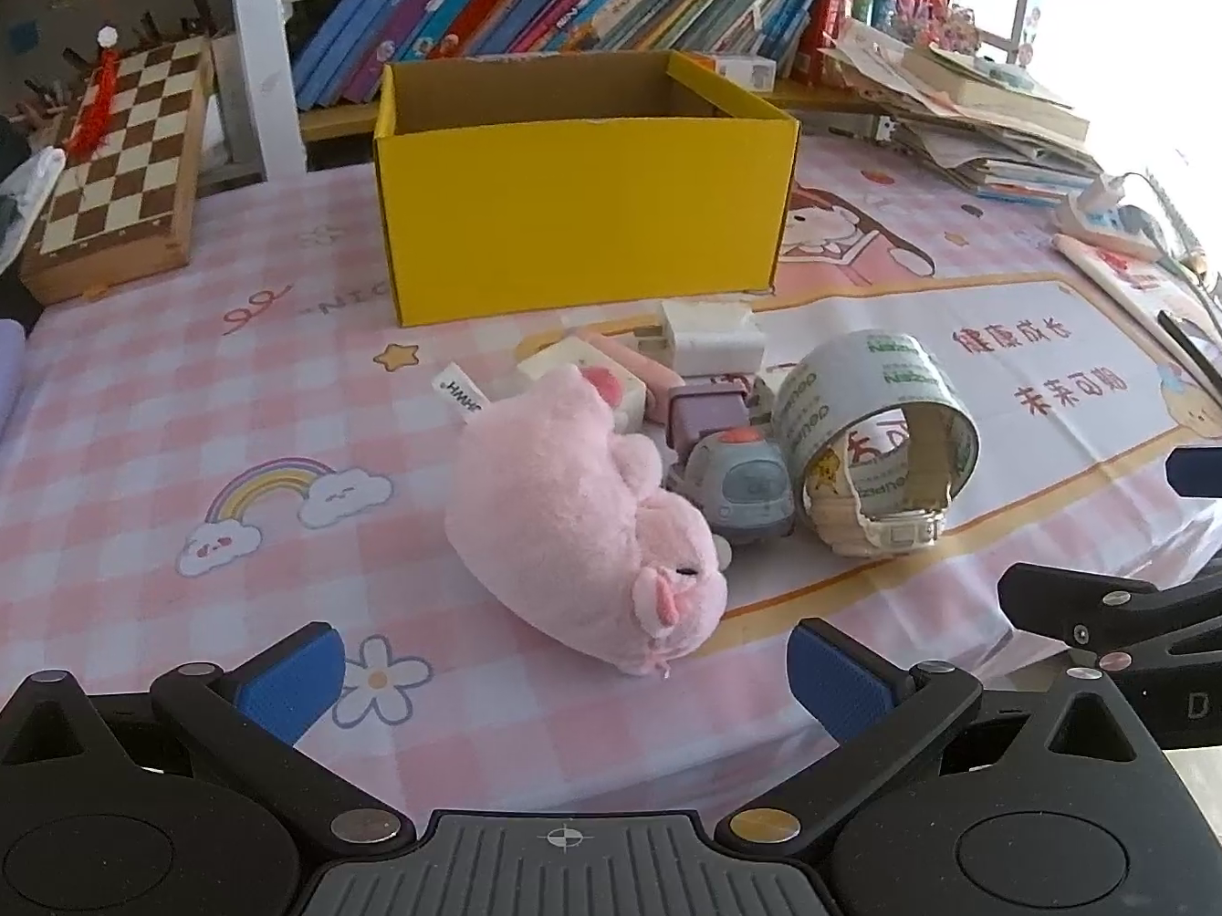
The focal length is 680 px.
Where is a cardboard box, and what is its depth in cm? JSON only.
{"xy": [537, 180], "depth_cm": 34.2}
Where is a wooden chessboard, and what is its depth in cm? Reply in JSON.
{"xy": [117, 221], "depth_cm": 41.8}
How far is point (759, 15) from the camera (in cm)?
67.2
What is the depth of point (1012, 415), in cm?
34.7
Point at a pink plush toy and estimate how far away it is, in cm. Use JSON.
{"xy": [563, 517], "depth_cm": 21.0}
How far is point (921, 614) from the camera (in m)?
0.253
